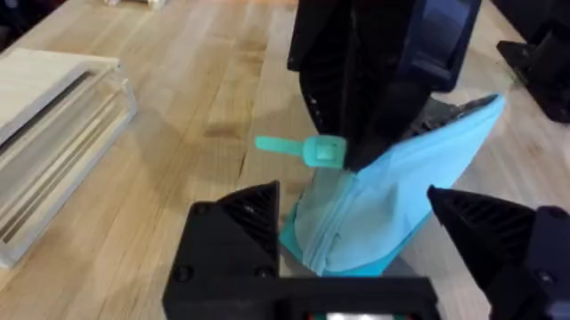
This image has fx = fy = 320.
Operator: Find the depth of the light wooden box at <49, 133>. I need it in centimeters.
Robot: 27.3cm
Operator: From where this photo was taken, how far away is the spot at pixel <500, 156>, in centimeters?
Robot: 35.0cm
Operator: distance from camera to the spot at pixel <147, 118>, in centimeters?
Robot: 34.8cm
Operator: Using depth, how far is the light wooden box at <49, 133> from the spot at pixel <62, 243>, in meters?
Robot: 0.093m
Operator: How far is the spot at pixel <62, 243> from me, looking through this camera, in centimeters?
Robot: 25.3cm
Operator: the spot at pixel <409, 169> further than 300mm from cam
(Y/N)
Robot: N
